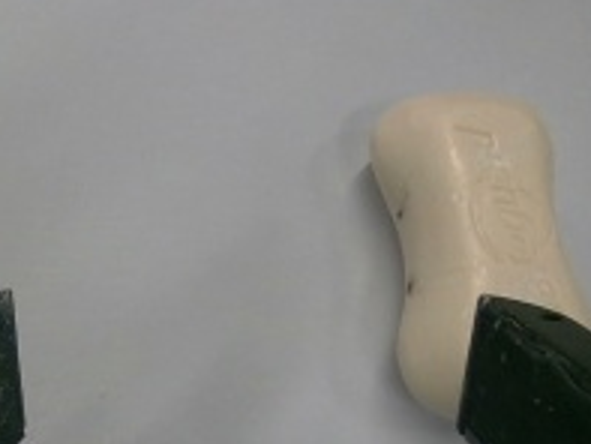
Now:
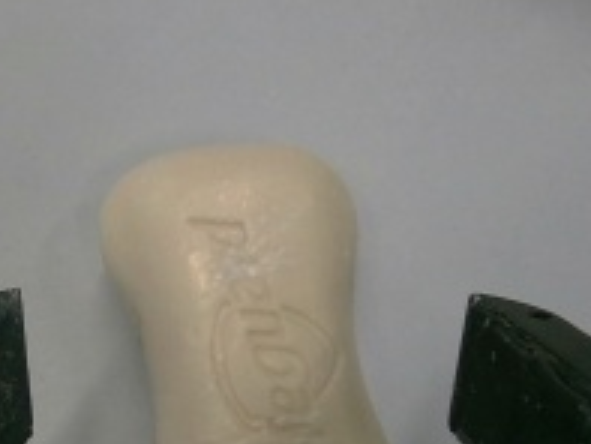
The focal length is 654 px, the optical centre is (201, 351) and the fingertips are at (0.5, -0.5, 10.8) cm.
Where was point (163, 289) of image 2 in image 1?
[433, 169]
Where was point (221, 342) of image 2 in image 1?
[476, 204]
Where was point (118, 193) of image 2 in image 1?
[393, 111]
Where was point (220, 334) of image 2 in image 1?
[475, 199]
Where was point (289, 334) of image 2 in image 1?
[522, 205]
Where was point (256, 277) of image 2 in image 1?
[500, 167]
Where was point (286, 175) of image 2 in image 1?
[518, 111]
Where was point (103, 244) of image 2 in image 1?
[375, 146]
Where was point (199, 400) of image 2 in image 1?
[460, 238]
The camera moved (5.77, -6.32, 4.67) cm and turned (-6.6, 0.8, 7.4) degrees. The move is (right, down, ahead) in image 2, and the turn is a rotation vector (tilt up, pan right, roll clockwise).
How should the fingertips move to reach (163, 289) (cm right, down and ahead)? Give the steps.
Match in image 1: (433, 169)
Lens distortion: small
With the camera's turn undone = (433, 169) rotated by (6.6, -0.8, -7.4) degrees = (401, 57)
Disparity in x = 401 - 163 = 238 px
Pixels from centre = 401 - 201 = 200 px
Depth = (focal length * move right - pixels from centre * move ahead) / disparity = (654 * 5.77 - 200 * 4.67) / 238 = (3773.58 - 934) / 238 = 2839.58 / 238 = 11.9 cm
Right of the camera = (x - centre x) * depth / focal length = (163 - 201) * 11.9 / 654 = -0.7 cm
Down from the camera = (y - centre y) * depth / focal length = (289 - 351) * 11.9 / 654 = -1.1 cm
Offset = (right, down, depth) - fingertips = (-0.7, -1.1, 11.9) - (0.5, -0.5, 10.8) = (-1.2, -0.6, 1.1) cm
If I closed now, would that point be between the fingertips? maybe
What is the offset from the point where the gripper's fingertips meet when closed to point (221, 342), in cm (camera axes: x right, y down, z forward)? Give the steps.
Match in image 1: (476, 204)
Lens distortion: small
With the camera's turn undone = (476, 204) rotated by (6.6, -0.8, -7.4) degrees = (448, 88)
Disparity in y = 88 - 342 = -254 px
Pixels from centre = 88 - 351 = -263 px
Depth = (focal length * move down - pixels from centre * move ahead) / disparity = (654 * (-6.32) - (-263) * 4.67) / (-254) = (-4133.28 - (-1228.21)) / (-254) = -2905.07 / (-254) = 11.4 cm
Right of the camera = (x - centre x) * depth / focal length = (221 - 201) * 11.4 / 654 = 0.3 cm
Down from the camera = (y - centre y) * depth / focal length = (342 - 351) * 11.4 / 654 = -0.2 cm
Offset = (right, down, depth) - fingertips = (0.3, -0.2, 11.4) - (0.5, -0.5, 10.8) = (-0.2, 0.3, 0.6) cm
If I closed now, would that point be between the fingertips? maybe
